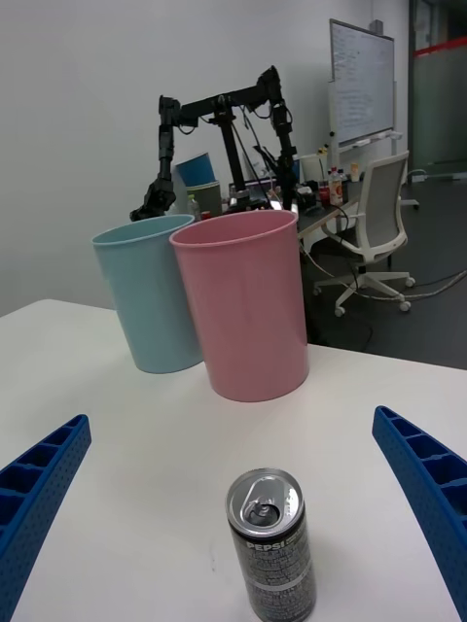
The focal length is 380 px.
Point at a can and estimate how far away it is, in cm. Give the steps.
Location: (269, 545)
Edge pixels: (236, 551), (308, 541)
Apparent span = sqrt((308 - 236)^2 + (551 - 541)^2) = 73 px
Actual span ≈ 4.8 cm
Depth = focal length * actual span / apparent span = 380 * 4.8 / 73 = 25.0 cm
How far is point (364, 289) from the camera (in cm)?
278.5
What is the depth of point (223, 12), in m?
2.383
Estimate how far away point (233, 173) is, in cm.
108.7
